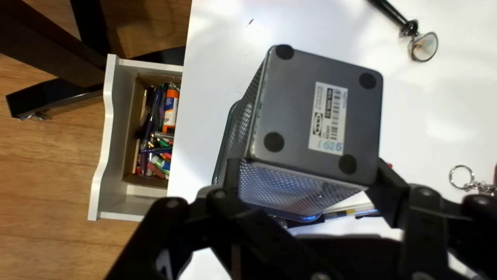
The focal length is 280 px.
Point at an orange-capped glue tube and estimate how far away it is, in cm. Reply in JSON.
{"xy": [171, 93], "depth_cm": 63.4}
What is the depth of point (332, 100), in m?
0.145
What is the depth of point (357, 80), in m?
0.151
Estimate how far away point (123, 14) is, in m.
1.055
